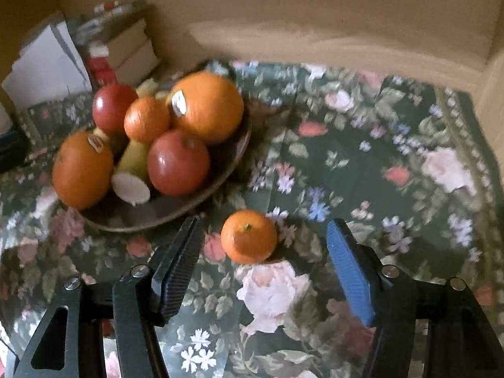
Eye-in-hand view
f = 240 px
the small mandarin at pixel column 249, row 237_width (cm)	3.5
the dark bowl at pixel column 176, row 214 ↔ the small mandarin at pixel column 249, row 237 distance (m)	0.055
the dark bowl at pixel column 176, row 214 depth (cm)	15.4
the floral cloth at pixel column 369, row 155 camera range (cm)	19.2
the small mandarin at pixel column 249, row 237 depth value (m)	0.135
